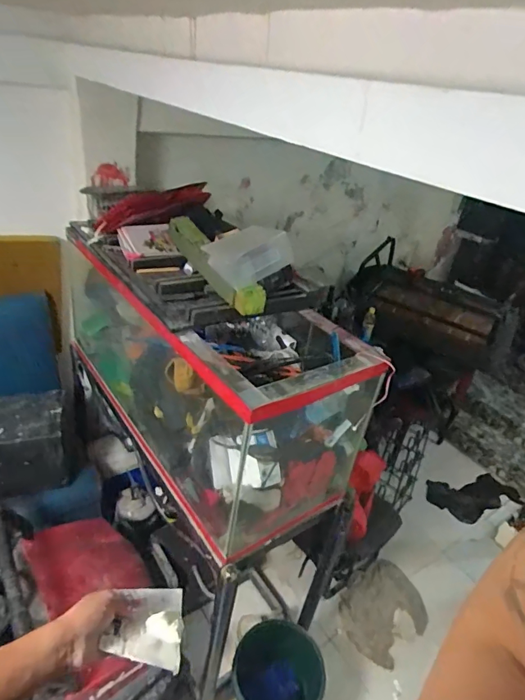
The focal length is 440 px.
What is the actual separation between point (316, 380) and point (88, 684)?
3.803 ft

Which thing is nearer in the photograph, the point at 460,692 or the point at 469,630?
the point at 460,692

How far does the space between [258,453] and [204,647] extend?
127.5 cm

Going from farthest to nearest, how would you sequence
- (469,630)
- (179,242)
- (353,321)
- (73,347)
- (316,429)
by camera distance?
(353,321) → (73,347) → (179,242) → (316,429) → (469,630)

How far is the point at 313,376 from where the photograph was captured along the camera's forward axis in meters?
1.09

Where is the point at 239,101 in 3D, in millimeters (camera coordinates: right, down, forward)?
(-43, -469, 832)

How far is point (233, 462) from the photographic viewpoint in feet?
3.77

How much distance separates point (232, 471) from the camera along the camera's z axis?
1159 millimetres

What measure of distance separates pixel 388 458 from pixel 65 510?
5.961ft

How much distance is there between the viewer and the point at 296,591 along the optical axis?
6.910ft

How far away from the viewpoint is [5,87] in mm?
2062

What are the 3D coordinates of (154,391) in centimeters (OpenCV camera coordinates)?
(-43.7, 16.7, 177.9)

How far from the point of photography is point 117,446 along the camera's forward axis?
242.6cm

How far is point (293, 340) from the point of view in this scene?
1.53 m

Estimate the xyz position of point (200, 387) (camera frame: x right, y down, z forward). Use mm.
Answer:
(-180, 111, 1288)

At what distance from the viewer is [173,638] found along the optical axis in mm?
573

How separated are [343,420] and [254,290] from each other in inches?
17.56

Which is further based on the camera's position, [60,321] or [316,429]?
[60,321]

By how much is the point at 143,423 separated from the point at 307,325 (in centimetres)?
70.7

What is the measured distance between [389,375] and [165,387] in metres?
0.90

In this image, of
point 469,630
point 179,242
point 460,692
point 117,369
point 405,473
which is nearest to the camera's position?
point 460,692

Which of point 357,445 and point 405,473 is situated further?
point 405,473

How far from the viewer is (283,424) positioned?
1.26 meters
